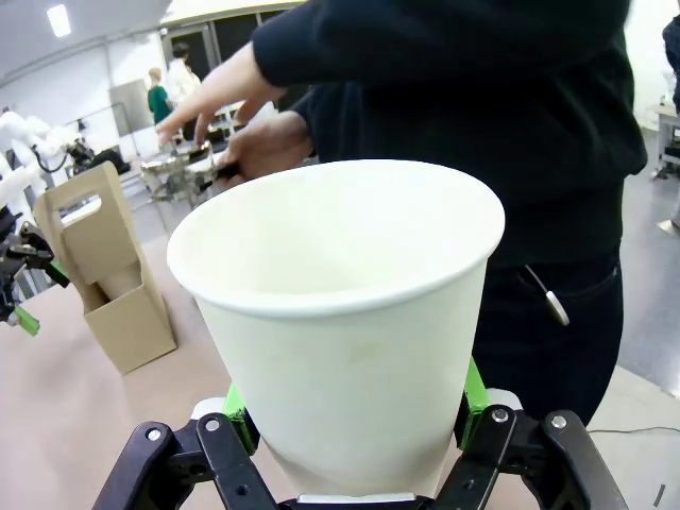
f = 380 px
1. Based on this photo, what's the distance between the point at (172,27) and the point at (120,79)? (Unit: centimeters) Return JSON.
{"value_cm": 117.9}
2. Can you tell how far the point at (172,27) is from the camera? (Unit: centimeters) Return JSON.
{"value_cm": 497.4}
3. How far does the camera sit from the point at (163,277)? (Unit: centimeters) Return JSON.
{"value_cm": 61.2}
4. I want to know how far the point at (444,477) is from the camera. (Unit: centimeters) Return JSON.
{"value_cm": 24.0}
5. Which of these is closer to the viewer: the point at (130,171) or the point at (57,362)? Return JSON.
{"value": "point at (57,362)"}
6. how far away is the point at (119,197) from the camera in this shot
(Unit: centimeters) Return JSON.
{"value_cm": 43.6}
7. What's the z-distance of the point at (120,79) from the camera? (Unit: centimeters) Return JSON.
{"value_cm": 484.3}
